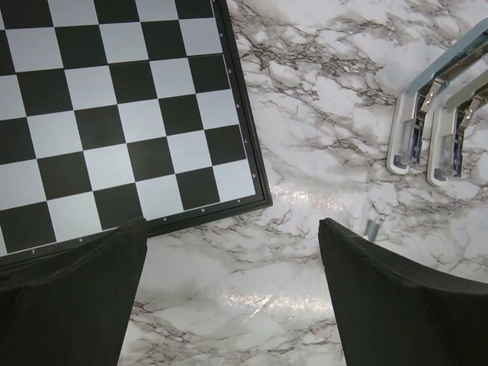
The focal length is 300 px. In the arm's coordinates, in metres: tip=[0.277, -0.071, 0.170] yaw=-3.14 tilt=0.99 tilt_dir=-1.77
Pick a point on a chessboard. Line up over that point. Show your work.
Chessboard: at (126, 117)
Where the gripper would land: (196, 219)
Offset right in the picture ≈ -0.064 m
Offset up in the picture ≈ 0.091 m
Picture right, in the arm's axes = (cos(yaw), sin(yaw)) = (cos(-3.14), sin(-3.14)) = (-1.000, -0.002)
Picture up, in the arm's axes = (-sin(yaw), cos(yaw)) = (0.002, -1.000)
Move = offset right × picture right + offset up × picture up = -0.064 × (-1.000, -0.002) + 0.091 × (0.002, -1.000) = (0.064, -0.091) m
New position = tip + move = (0.277, -0.071) + (0.064, -0.091) = (0.341, -0.162) m
Distance to move = √(0.064² + (-0.091)²) = 0.111 m
Lined up to begin with (within 0.02 m)? 0.111 ≥ 0.02, so no
